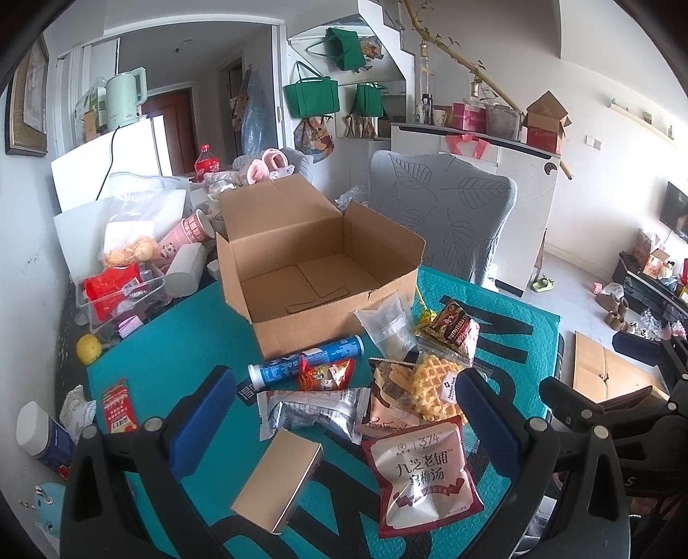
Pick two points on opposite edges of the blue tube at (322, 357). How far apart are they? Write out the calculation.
Real span ≈ 14.5 cm
Opposite edges: (250, 378), (363, 346)
Apparent span = √((363 − 250)² + (378 − 346)²) = 117 px
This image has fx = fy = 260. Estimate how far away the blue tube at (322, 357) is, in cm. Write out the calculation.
Depth = focal length × real span ÷ apparent span = 260 × 14.5 ÷ 117 = 32.2 cm
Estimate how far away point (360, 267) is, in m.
0.513
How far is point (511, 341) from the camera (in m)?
0.336
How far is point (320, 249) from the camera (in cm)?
53.7
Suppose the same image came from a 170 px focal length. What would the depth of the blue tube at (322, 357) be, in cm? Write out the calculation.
Depth = focal length × real span ÷ apparent span = 170 × 14.5 ÷ 117 = 21.1 cm
